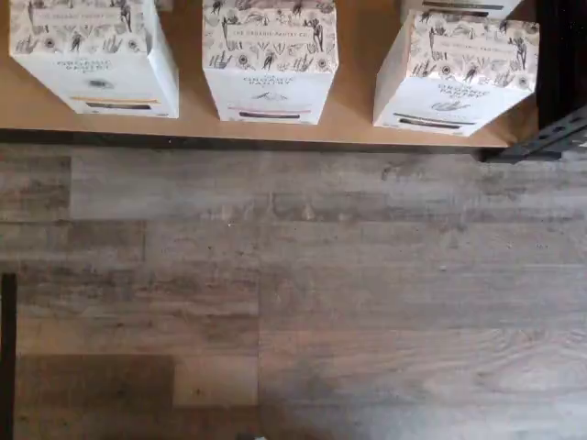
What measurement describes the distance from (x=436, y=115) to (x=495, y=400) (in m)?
0.386

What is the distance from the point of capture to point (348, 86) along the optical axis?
0.687 metres

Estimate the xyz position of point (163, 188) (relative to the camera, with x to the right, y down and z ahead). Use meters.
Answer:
(-0.183, -0.055, 0.733)

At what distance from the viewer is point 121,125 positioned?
66.5 cm

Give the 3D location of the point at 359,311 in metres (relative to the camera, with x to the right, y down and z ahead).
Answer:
(0.078, 0.108, 0.733)

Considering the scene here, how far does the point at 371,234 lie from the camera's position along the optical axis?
74.4 centimetres

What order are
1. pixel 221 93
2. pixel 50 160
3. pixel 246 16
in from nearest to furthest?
pixel 246 16
pixel 221 93
pixel 50 160

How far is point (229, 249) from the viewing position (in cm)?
73.0

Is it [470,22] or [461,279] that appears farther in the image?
[461,279]

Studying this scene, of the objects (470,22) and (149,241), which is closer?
(470,22)

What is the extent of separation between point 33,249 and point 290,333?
348 millimetres

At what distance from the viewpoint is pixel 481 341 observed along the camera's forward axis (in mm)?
740

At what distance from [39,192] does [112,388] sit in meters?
0.268

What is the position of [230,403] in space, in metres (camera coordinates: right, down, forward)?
(-0.091, 0.223, 0.711)

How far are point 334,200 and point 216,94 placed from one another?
0.789ft

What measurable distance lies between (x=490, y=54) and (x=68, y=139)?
20.15 inches

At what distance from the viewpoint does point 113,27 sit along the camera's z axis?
0.487m

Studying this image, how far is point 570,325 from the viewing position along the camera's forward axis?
75.2cm

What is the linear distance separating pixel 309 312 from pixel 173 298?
0.178 meters

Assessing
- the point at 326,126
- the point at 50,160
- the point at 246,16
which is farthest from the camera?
the point at 50,160

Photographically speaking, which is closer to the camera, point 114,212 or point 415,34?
point 415,34

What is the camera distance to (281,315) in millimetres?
725

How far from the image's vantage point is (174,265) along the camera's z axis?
724mm
